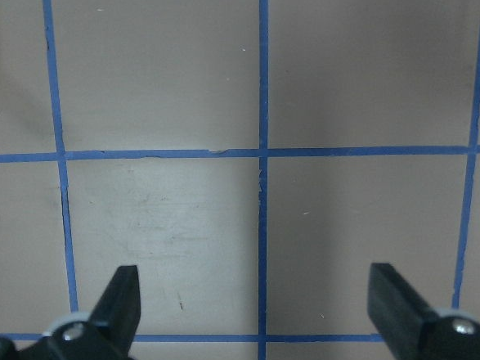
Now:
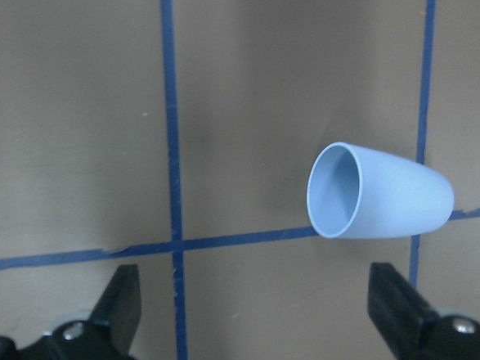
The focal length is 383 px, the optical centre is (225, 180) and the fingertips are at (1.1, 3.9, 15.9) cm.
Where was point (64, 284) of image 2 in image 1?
[180, 173]
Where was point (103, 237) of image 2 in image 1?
[208, 141]
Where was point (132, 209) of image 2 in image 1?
[231, 121]
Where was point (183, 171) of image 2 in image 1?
[270, 95]
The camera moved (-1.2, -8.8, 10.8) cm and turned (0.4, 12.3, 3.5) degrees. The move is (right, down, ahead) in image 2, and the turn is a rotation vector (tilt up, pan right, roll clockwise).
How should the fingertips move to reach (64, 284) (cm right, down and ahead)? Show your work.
In image 1: (180, 173)
Lens distortion: small
Without the rotation = (180, 173) rotated by (-0.4, -12.3, -3.5) degrees = (93, 181)
Shift in y = 181 − 284 = -103 px
Pixels from centre = 181 − 180 = 1 px
Depth = (focal length × move down − pixels from centre × move ahead) ÷ shift = (383 × (-8.8) − 1 × 10.8) ÷ (-103) = (-3370.4 − 10.8) ÷ (-103) = -3381.2 ÷ (-103) = 32.8 cm
Right of the camera = (x − centre x) × depth ÷ focal length = (64 − 225) × 32.8 ÷ 383 = -13.8 cm
Down from the camera = (y − centre y) × depth ÷ focal length = (284 − 180) × 32.8 ÷ 383 = 8.9 cm
Offset = (right, down, depth) − fingertips = (-13.8, 8.9, 32.8) − (1.1, 3.9, 15.9) = (-14.9, 5.0, 16.9) cm
If I closed now, would that point be between the fingertips? no
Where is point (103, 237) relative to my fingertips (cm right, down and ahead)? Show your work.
In image 1: (208, 141)
Lens distortion: small
Without the rotation = (208, 141) rotated by (-0.4, -12.3, -3.5) degrees = (121, 146)
Shift in y = 146 − 237 = -91 px
Pixels from centre = 146 − 180 = -34 px
Depth = (focal length × move down − pixels from centre × move ahead) ÷ shift = (383 × (-8.8) − (-34) × 10.8) ÷ (-91) = (-3370.4 − (-367.2)) ÷ (-91) = -3003.2 ÷ (-91) = 33.0 cm
Right of the camera = (x − centre x) × depth ÷ focal length = (103 − 225) × 33.0 ÷ 383 = -10.5 cm
Down from the camera = (y − centre y) × depth ÷ focal length = (237 − 180) × 33.0 ÷ 383 = 4.9 cm
Offset = (right, down, depth) − fingertips = (-10.5, 4.9, 33.0) − (1.1, 3.9, 15.9) = (-11.6, 1.0, 17.1) cm
If I closed now, would that point be between the fingertips? no
